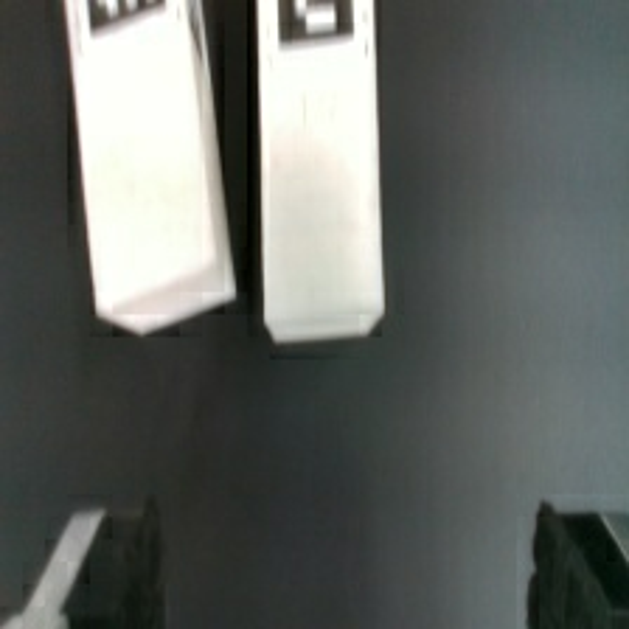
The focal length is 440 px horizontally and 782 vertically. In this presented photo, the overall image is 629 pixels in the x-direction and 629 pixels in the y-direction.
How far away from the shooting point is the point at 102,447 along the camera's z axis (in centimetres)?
13.7

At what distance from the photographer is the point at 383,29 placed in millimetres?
148

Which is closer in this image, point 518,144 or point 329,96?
point 329,96

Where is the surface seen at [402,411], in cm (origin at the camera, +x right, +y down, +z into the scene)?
(2.7, 1.8, 14.0)

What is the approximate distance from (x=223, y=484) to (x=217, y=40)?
3.18 inches

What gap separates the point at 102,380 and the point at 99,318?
0.43 inches

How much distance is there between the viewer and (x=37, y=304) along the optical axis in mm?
139

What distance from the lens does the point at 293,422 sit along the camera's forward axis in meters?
0.14

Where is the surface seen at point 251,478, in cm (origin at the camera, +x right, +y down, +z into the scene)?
(-2.1, 3.0, 13.8)

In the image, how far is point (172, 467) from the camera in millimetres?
137

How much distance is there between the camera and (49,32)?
14.5cm

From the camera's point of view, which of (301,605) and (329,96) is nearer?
(329,96)

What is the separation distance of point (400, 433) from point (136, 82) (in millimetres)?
95

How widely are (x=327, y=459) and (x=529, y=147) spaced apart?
88 mm

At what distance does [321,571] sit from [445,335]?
0.187ft

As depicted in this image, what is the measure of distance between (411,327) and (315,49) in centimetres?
5.8

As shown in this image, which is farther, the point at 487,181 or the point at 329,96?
the point at 487,181

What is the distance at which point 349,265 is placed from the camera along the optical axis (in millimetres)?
112

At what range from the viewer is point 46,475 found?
13.6cm

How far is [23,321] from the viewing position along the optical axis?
13.9cm

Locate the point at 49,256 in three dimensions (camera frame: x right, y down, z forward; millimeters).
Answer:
(-85, -9, 140)
